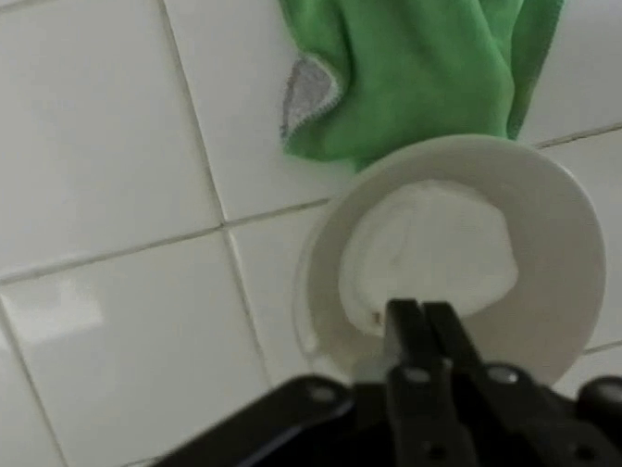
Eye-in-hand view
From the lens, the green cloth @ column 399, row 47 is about 269 mm away.
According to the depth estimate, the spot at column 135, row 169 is 303 mm from the camera.
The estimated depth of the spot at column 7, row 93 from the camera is 291 mm.
